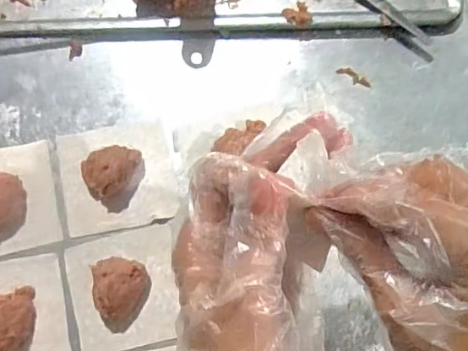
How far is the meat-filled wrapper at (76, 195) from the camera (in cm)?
34.4
